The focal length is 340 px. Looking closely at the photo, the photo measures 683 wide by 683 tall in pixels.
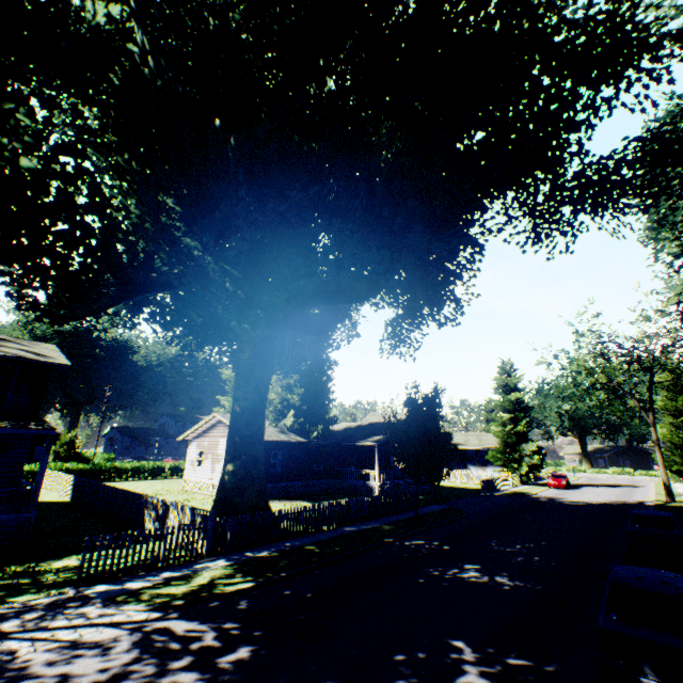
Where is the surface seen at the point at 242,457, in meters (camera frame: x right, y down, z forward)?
(-4.41, 5.18, 15.27)

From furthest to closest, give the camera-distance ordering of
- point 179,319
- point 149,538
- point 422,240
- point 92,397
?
point 92,397 > point 179,319 > point 422,240 > point 149,538

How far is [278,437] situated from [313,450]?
16.4 ft

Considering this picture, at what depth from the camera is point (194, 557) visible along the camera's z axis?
480 inches

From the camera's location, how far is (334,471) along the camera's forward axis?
109ft

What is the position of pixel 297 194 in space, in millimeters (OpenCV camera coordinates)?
(-1602, -5307, 12352)

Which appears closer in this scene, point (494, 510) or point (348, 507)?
point (348, 507)

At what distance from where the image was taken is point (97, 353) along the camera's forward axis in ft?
241

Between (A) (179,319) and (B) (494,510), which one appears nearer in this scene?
(A) (179,319)

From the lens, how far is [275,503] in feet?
81.8

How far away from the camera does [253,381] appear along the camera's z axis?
16.5 m

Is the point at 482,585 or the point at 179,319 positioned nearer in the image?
the point at 482,585

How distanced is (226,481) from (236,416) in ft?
9.25

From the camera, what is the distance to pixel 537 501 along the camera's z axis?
2869 cm

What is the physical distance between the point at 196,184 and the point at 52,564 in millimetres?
13461

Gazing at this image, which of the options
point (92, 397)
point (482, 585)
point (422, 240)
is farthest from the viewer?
point (92, 397)

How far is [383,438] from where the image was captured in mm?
31188

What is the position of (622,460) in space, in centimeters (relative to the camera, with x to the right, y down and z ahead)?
(6402, 2709, 7775)

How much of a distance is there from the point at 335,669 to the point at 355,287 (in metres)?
15.3

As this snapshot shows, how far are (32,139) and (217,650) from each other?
42.4ft

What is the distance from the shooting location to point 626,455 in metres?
73.6

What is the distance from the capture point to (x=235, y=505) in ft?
47.3

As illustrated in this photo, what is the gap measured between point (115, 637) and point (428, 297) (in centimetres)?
2207
